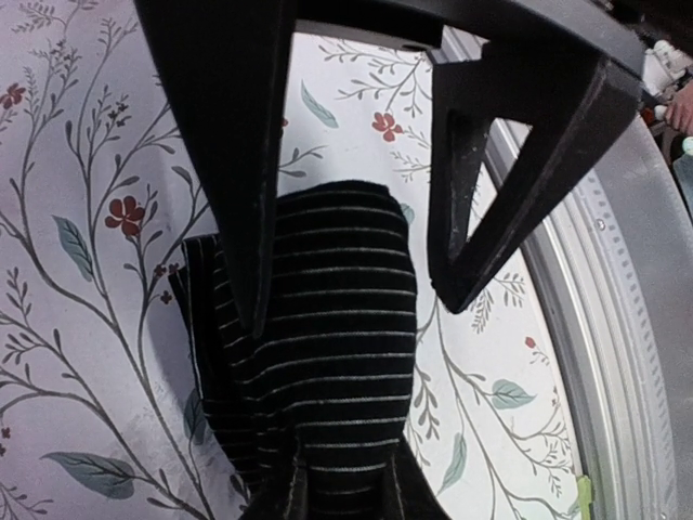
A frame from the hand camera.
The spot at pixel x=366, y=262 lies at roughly 8cm from the camera.
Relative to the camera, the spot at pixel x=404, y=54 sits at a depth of 22cm.
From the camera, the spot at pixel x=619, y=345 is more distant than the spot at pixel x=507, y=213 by 13cm.
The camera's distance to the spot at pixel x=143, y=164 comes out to 12cm.
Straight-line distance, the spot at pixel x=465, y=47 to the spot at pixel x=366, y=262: 26cm.
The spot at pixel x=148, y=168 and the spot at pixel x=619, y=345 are 31cm apart.
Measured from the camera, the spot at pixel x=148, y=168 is 12cm away.
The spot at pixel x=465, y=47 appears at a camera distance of 26cm.
